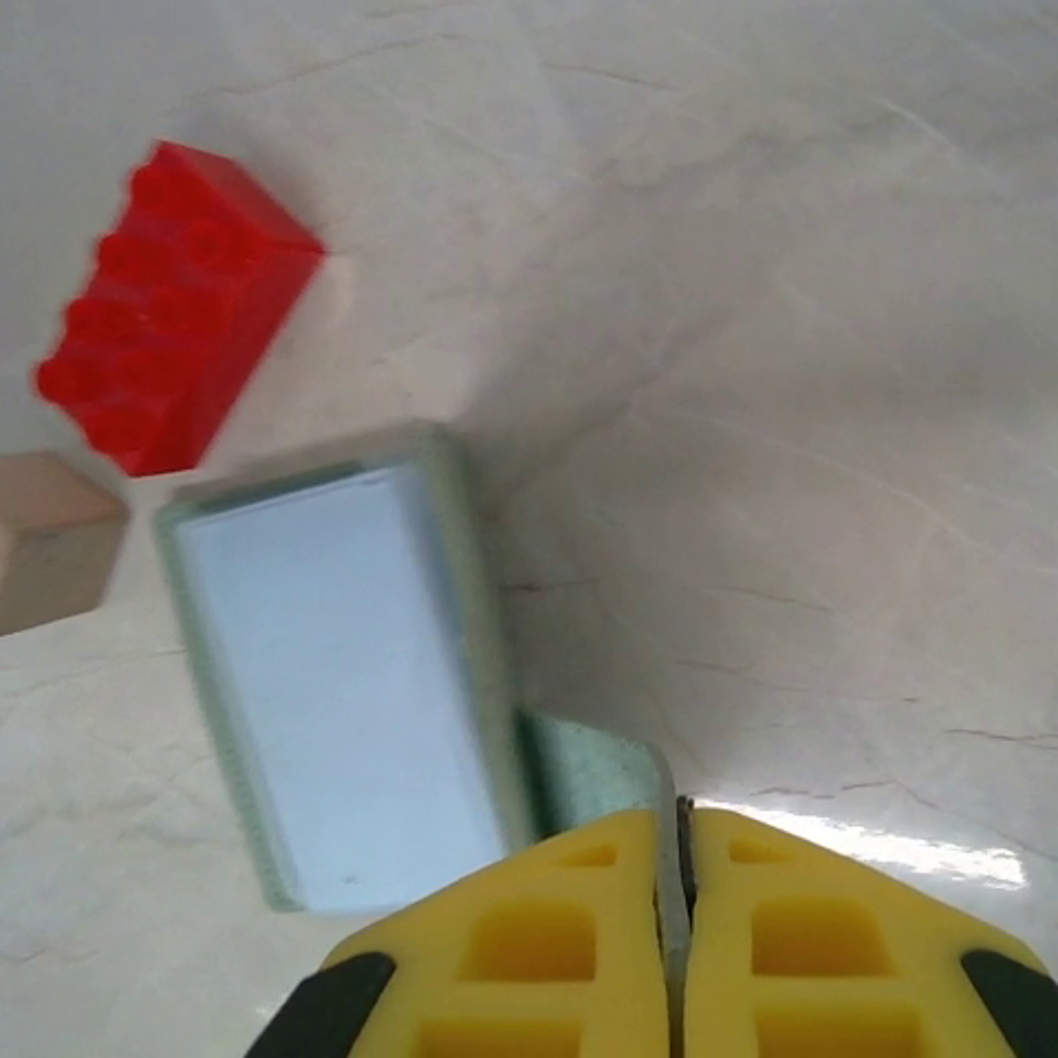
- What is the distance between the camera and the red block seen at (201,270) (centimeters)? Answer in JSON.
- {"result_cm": 16.9}
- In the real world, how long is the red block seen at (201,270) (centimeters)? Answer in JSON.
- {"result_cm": 6.7}
